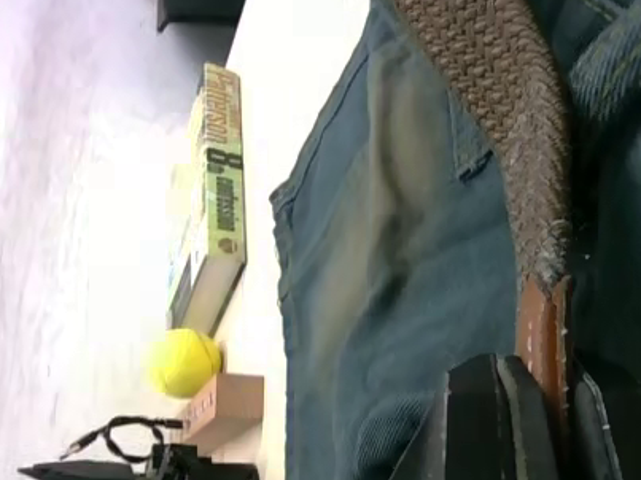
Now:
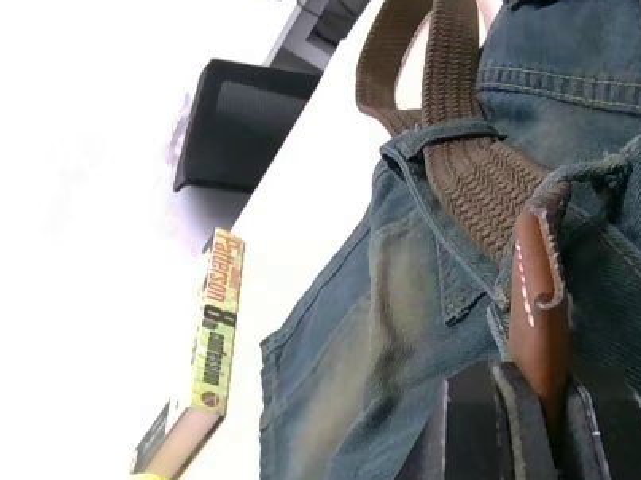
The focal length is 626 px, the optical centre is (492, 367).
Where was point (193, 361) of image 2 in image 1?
[204, 210]
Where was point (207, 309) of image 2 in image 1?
[210, 152]
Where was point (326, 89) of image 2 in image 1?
out of view
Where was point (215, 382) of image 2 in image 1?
[230, 228]
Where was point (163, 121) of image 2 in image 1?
out of view
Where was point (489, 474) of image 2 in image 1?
on the gripper
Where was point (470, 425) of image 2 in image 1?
on the gripper
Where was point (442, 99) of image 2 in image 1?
out of view
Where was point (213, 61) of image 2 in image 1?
out of view
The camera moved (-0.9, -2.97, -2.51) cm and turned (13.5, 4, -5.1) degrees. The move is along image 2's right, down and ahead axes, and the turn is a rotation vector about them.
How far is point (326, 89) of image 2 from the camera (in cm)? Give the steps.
In image 1: out of view, so can't triangulate
Depth ≈ 66.0 cm
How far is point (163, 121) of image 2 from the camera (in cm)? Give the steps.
In image 1: out of view, so can't triangulate
Depth ≈ 97.7 cm
